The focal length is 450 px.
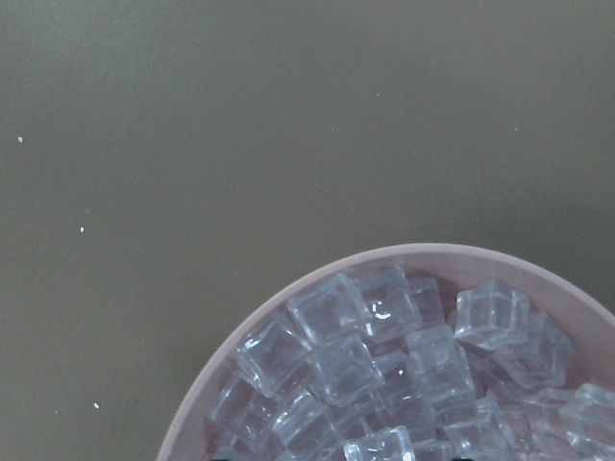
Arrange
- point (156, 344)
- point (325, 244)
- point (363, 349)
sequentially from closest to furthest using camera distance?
point (363, 349) → point (156, 344) → point (325, 244)

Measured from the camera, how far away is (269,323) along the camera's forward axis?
165 millimetres

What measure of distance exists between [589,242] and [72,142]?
0.315 metres

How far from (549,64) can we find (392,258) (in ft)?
0.721

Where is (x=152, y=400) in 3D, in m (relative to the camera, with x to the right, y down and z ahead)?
(-0.081, 0.088, 0.234)

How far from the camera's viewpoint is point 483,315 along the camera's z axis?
0.183 meters

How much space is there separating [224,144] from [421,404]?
0.576ft

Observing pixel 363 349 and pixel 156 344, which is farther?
pixel 156 344

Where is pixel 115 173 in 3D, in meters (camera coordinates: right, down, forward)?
(-0.109, -0.034, 0.254)

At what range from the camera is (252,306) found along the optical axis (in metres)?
0.248

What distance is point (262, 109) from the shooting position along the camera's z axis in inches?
10.67

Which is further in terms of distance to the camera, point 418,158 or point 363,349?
point 418,158

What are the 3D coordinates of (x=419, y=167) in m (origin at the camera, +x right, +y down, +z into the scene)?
(0.068, -0.040, 0.274)

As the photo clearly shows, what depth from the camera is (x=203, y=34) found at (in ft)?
0.906

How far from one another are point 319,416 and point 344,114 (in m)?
0.176

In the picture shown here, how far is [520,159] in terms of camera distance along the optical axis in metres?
0.282

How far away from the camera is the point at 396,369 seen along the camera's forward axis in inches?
7.44

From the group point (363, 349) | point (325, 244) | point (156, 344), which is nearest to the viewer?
point (363, 349)

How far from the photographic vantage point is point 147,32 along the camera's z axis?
273 mm

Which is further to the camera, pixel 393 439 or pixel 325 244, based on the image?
pixel 325 244

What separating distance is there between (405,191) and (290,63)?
0.107 meters

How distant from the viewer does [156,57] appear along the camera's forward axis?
27.0cm

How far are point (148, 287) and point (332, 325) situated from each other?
12.0 cm
